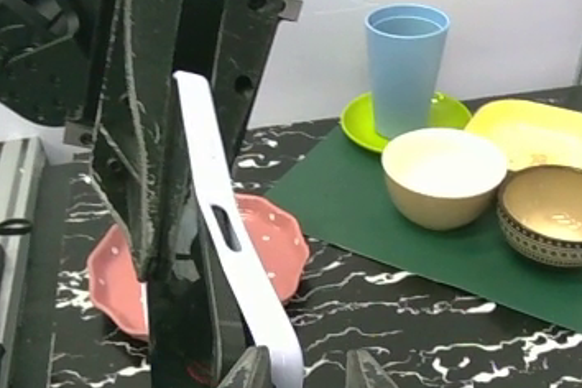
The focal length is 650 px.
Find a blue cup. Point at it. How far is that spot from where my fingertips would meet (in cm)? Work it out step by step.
Where the fingertips would meet: pixel (307, 362), depth ~ 14.9 cm
Blue cup: pixel (405, 32), depth ~ 70.6 cm
Forward = object depth - fingertip depth = 70.6 - 14.9 = 55.7 cm
Right of the fingertips ~ 10.0 cm
Down from the fingertips ~ -29.0 cm
Straight-line distance = sqrt(forward**2 + right**2 + down**2) = sqrt(55.7**2 + 10.0**2 + (-29.0)**2) = 63.6 cm
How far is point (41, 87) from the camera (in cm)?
34.3
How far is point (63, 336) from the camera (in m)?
0.542
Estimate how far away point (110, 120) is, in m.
0.261
